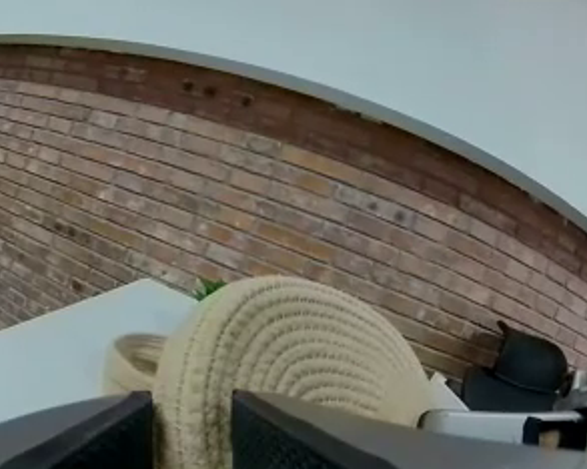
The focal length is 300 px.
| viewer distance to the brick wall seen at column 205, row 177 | 875 mm. |
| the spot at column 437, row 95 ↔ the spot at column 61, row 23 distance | 1176 mm. |
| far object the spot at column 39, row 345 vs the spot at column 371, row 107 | The spot at column 371, row 107. |
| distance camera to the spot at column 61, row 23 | 688 mm. |
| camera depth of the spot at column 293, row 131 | 888 mm. |
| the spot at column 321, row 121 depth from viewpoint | 892 mm. |
